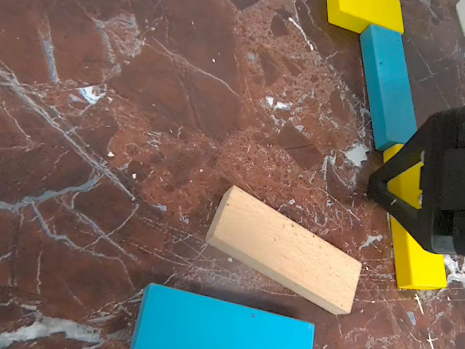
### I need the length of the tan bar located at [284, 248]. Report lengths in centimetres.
9.1 centimetres or so.

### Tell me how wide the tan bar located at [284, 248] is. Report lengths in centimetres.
It measures about 3.2 centimetres.

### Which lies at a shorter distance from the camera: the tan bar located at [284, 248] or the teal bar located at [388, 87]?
It's the tan bar.

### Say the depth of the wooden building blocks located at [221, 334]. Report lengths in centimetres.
It's about 19.2 centimetres away.

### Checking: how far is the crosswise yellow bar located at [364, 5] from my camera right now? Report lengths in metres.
It's roughly 0.300 metres from the lens.

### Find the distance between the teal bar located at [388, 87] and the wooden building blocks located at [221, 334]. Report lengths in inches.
About 7.9 inches, straight-line.

